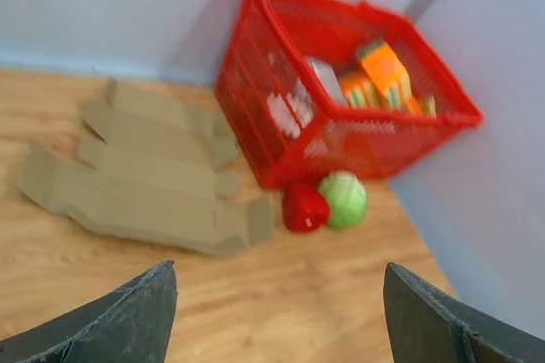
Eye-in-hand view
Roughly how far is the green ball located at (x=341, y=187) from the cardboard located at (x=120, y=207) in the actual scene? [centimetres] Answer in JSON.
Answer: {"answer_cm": 37.0}
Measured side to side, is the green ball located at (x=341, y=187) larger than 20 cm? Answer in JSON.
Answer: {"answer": false}
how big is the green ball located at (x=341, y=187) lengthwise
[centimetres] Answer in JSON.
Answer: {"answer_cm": 10.1}
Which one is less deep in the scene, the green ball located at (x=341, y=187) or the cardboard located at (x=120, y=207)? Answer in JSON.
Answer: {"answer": "cardboard"}
